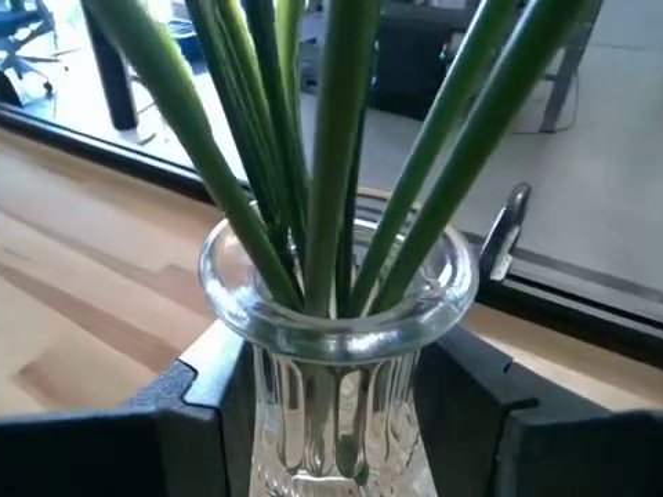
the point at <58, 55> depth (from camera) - 3.08 m
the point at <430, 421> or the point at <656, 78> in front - the point at <430, 421>
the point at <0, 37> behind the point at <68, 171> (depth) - 2.34 m
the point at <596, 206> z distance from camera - 2.15 m
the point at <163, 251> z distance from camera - 0.32 m
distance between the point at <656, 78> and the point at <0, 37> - 4.56 m
